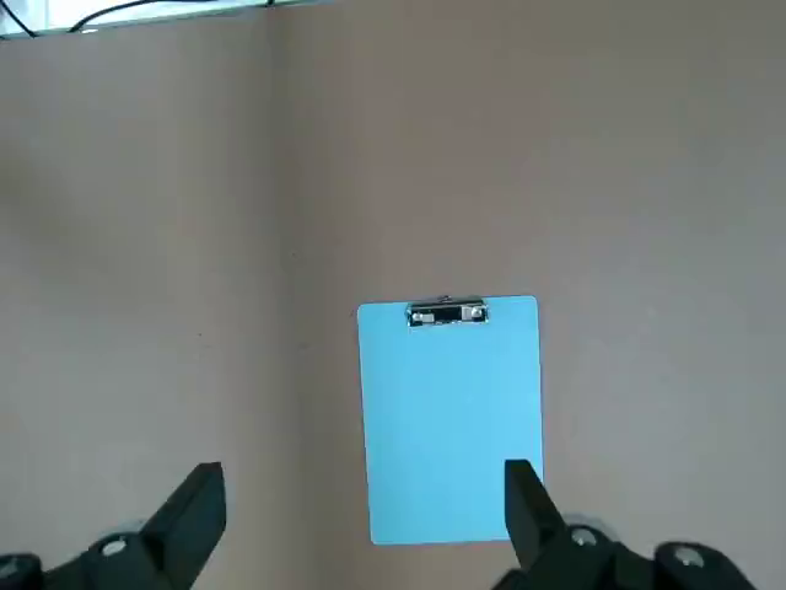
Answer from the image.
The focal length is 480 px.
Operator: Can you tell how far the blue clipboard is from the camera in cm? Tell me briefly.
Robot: The camera is 59.5 cm from the blue clipboard.
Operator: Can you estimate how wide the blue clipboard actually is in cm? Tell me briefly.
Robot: The blue clipboard: about 22.3 cm.
